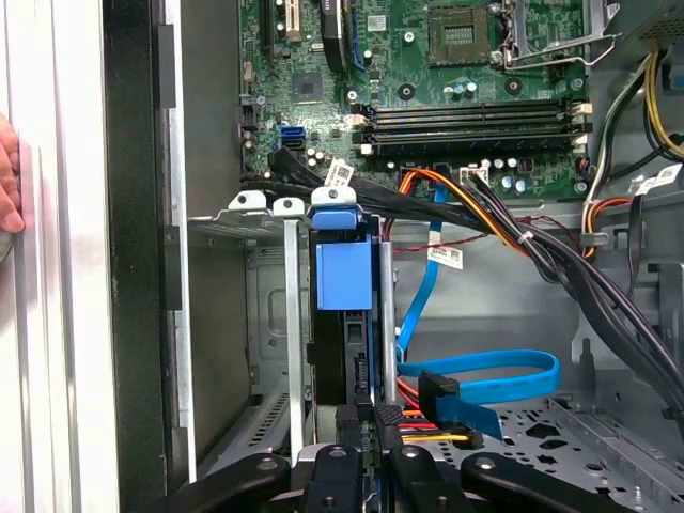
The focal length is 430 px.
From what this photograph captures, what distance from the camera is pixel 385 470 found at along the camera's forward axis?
0.395 ft

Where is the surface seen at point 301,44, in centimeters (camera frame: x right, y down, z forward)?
(-2.7, -15.8, 30.8)

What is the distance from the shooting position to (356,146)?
0.303 metres

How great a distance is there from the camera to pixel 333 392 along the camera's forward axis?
17.0 cm

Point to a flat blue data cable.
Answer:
[483, 392]

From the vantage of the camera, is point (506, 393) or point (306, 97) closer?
point (506, 393)

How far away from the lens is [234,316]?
0.938ft

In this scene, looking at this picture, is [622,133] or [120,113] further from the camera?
[622,133]

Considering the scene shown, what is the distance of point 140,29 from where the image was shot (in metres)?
0.153

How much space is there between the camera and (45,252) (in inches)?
13.53

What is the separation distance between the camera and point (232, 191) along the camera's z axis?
0.281m

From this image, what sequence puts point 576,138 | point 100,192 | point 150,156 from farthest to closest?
point 100,192 → point 576,138 → point 150,156

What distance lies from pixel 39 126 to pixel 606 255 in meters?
0.435

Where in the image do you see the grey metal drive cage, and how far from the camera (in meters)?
(292, 207), 0.164 meters

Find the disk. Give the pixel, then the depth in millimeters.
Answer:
(342, 321), 170 millimeters

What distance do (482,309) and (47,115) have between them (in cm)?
38.1

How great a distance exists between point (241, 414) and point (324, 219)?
0.581ft

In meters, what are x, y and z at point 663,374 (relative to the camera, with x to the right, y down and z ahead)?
(0.142, 0.050, 0.184)

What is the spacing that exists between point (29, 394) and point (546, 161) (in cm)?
44.1

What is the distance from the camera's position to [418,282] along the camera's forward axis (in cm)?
32.0
